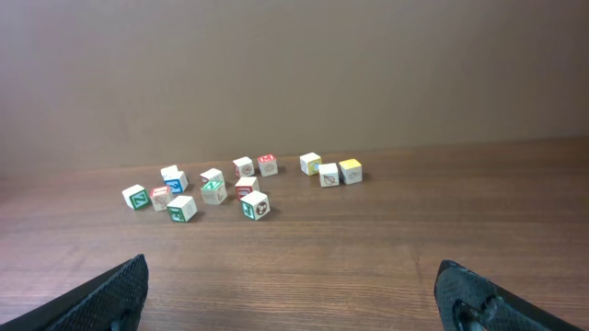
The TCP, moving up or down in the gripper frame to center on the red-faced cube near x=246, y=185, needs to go 162 millimetres down.
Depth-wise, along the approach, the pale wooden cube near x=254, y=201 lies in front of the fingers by 307 millimetres.
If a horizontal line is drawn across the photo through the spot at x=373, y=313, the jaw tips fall above it.
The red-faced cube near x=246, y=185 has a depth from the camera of 489 millimetres.
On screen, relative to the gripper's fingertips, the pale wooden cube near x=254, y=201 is higher.
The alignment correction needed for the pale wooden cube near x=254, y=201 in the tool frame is 57 millimetres left and 162 millimetres down.
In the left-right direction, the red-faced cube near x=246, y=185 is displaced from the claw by 77 millimetres left.
